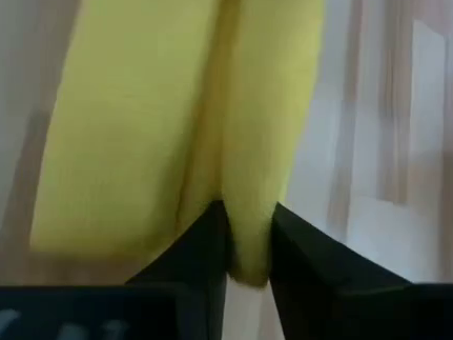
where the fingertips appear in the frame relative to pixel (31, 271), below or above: above
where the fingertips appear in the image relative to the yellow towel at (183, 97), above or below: below
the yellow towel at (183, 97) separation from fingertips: 0.043 metres
